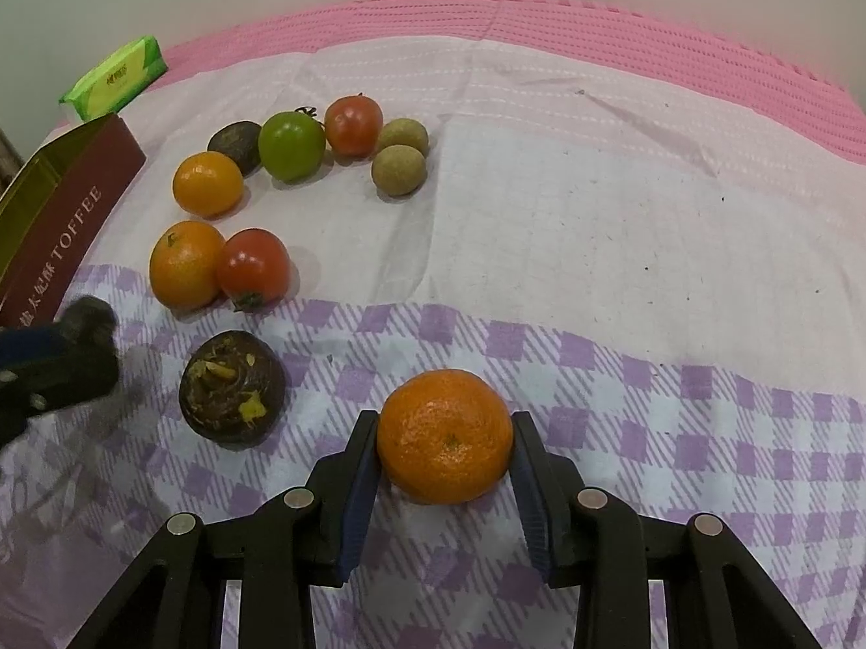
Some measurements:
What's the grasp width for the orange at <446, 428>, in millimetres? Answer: 36mm
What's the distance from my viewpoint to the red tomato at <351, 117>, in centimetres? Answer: 17.8cm
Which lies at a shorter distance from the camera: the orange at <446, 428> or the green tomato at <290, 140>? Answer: the orange
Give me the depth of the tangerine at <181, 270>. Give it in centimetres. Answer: 13.6cm
